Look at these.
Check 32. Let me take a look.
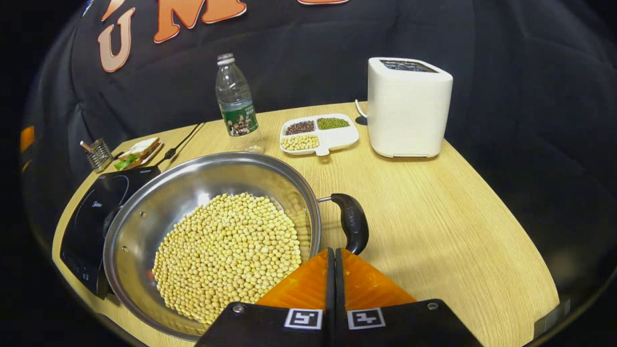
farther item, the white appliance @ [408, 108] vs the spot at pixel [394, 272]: the white appliance @ [408, 108]
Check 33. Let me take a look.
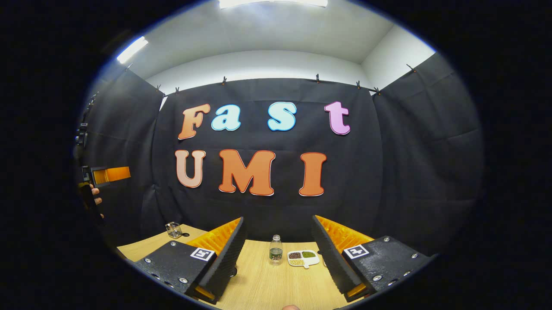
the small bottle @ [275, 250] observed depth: 43.0 cm
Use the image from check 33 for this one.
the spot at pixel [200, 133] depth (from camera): 81.7 cm
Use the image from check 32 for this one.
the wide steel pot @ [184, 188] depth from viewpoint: 26.1 cm
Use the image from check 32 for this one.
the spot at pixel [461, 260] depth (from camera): 16.0 cm
